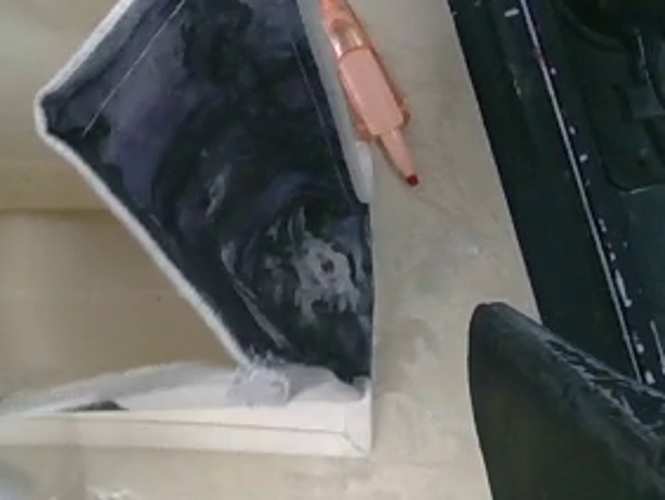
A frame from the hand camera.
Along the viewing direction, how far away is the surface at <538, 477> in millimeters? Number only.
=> 118
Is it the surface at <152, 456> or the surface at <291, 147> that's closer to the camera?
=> surface at <291, 147>
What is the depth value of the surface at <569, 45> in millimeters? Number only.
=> 476
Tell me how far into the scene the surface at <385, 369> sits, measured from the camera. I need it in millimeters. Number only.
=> 470
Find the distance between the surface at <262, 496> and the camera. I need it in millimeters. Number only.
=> 467
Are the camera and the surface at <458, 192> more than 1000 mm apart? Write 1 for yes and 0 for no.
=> 0
